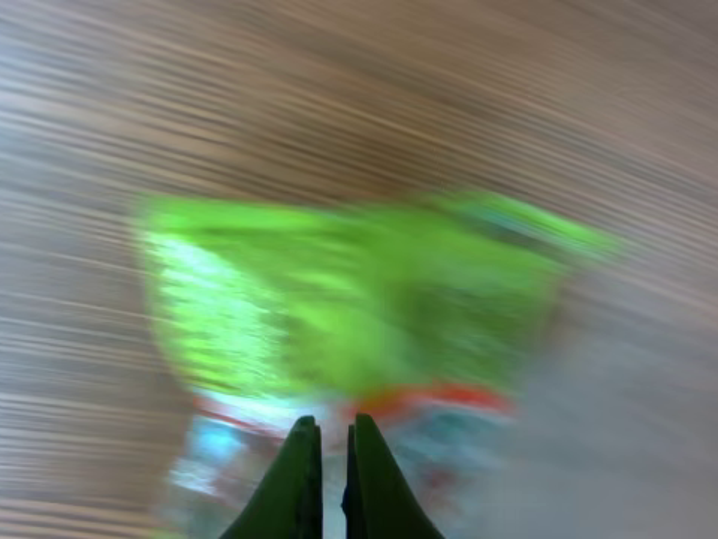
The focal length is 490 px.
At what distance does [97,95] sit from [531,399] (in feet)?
0.649

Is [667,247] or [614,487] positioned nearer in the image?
[667,247]

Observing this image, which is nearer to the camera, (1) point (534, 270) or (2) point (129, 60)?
(2) point (129, 60)

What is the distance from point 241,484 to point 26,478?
2.99 inches

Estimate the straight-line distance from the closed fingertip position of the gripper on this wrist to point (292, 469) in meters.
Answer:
0.025

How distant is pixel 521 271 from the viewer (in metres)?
0.184

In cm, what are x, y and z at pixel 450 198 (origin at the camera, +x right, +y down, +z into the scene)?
(3.4, -2.6, 18.0)

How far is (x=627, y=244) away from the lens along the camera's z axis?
20.6cm

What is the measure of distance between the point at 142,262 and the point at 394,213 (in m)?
0.086

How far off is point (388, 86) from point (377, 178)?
0.103 feet

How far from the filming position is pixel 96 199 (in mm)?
148

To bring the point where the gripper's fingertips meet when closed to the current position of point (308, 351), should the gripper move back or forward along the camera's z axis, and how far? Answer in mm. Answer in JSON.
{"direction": "forward", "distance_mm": 49}

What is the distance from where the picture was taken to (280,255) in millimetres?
140

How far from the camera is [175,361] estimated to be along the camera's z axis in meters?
0.165

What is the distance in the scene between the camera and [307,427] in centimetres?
8.6

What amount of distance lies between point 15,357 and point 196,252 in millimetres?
72

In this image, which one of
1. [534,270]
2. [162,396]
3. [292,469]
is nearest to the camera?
[292,469]

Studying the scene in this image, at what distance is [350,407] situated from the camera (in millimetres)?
153

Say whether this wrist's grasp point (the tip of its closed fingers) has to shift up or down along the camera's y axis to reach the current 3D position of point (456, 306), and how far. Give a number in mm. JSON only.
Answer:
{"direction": "up", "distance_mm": 21}

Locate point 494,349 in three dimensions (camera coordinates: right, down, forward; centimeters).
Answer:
(5.0, 3.0, 18.4)

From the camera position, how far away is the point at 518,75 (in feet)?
0.583

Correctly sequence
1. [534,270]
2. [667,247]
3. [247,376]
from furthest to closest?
[667,247] > [534,270] > [247,376]

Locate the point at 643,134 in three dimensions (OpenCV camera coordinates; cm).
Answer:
(11.3, -5.4, 19.7)

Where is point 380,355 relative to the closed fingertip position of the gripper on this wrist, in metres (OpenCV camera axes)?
(0.012, -0.007, 0.058)

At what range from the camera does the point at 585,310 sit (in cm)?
20.7

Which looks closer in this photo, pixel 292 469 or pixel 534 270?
pixel 292 469

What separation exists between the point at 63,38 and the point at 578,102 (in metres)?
0.176
